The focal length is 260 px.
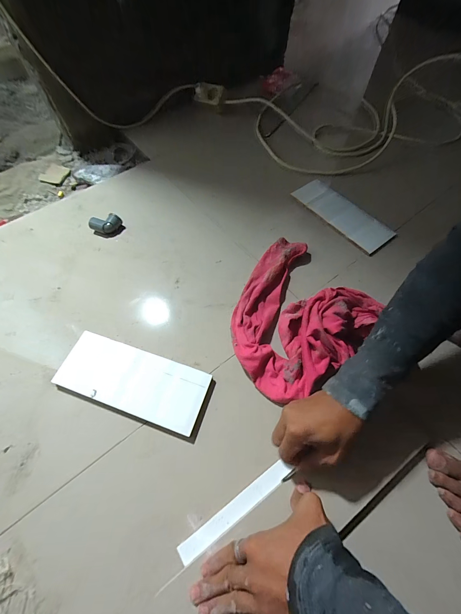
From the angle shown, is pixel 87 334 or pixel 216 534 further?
pixel 87 334

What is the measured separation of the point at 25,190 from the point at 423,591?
4.122 ft

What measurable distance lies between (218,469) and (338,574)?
18.9 cm

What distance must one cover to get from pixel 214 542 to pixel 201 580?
3.6cm

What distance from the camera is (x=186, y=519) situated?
13.84 inches

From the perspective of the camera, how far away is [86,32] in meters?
0.595

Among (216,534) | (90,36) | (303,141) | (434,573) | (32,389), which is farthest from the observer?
(303,141)

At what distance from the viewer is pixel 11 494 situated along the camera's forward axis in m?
0.364

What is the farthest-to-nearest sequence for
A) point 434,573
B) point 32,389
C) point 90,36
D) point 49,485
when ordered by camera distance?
point 90,36 → point 434,573 → point 32,389 → point 49,485

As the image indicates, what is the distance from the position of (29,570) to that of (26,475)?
11.1 centimetres

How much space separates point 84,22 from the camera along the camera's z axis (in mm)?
571

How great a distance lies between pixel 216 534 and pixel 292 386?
22.0 cm

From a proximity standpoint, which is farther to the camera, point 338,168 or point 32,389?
point 338,168

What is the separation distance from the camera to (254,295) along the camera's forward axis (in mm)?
490

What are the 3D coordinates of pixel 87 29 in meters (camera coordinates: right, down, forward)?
(-0.329, -0.637, 0.587)

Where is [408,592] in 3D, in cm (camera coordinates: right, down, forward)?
(32.7, 52.5, 47.0)

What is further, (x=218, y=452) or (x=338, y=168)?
(x=338, y=168)

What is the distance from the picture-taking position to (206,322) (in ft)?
1.602

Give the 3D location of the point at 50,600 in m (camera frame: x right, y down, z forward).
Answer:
(-0.222, 0.361, 0.314)

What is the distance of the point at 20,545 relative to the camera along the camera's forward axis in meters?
0.338

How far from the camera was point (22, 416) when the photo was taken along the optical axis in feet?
1.336

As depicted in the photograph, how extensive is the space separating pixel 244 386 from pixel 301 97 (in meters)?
1.003

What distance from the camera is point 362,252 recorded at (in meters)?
0.562
